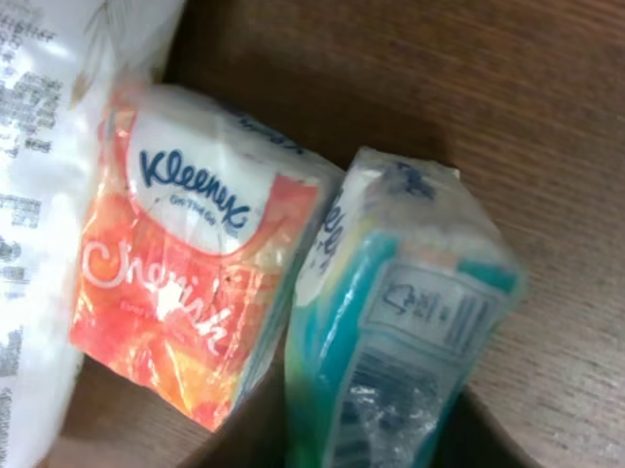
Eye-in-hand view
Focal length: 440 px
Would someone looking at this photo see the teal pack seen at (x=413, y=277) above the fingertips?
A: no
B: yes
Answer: B: yes
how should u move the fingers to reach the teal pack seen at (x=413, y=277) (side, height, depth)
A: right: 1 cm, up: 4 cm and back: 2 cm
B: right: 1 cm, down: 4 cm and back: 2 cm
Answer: A: right: 1 cm, up: 4 cm and back: 2 cm
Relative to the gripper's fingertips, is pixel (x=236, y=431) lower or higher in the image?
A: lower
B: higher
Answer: A: lower
